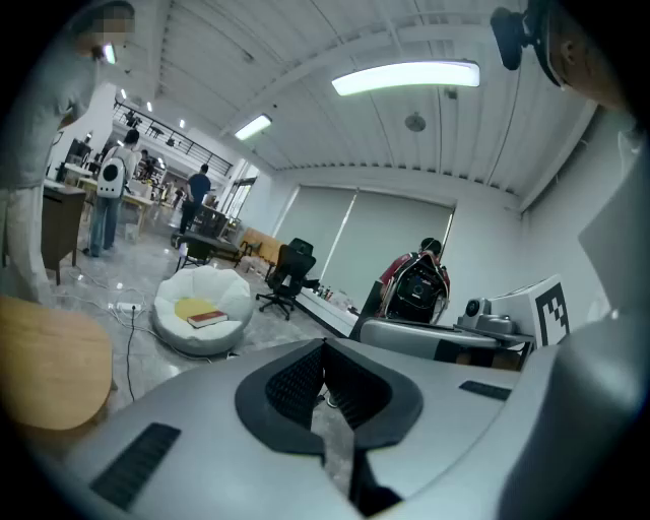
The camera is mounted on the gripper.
1. camera distance: point (417, 206) less than point (274, 183)? Write 1 for yes and 0 for no.
1
2. Point to a book.
(206, 319)
